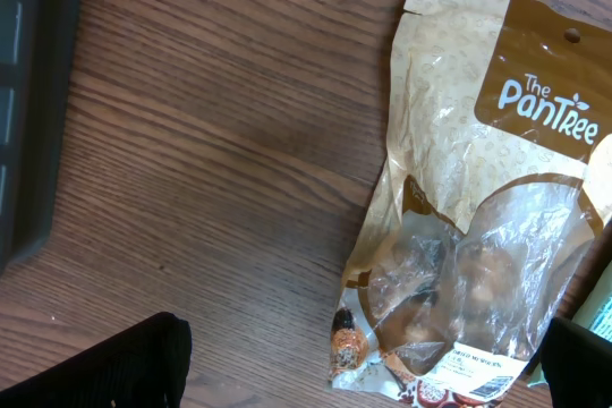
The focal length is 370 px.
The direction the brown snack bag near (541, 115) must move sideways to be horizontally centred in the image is left.
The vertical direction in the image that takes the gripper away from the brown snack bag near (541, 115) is down.
